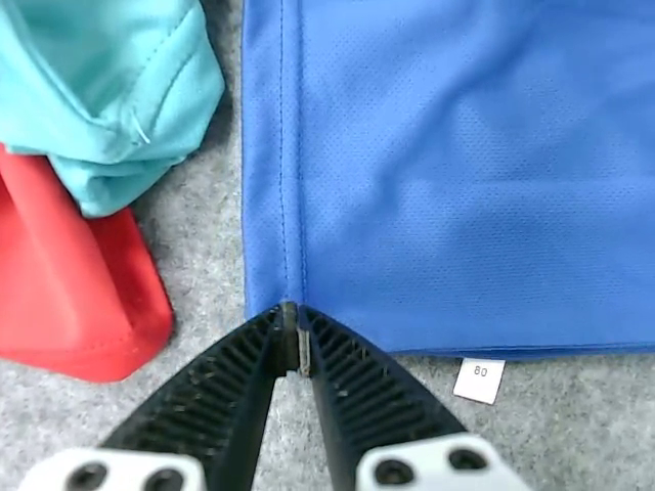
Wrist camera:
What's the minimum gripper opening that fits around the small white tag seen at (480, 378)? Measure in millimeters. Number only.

14

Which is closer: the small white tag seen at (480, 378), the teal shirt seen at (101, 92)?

teal shirt

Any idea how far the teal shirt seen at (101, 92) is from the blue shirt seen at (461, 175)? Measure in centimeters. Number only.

10.6

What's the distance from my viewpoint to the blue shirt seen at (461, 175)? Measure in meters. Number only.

0.146

